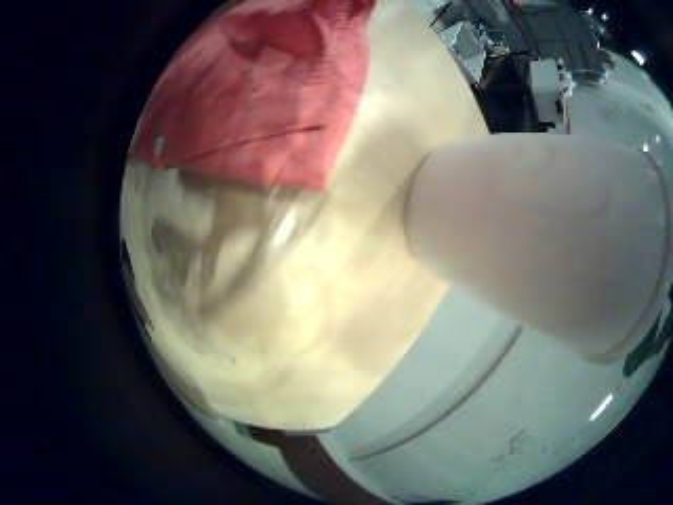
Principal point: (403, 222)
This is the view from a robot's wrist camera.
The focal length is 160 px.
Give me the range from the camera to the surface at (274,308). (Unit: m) 0.092 m.
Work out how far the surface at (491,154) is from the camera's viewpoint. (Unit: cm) 9.4 cm.
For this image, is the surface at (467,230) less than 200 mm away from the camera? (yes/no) Yes.
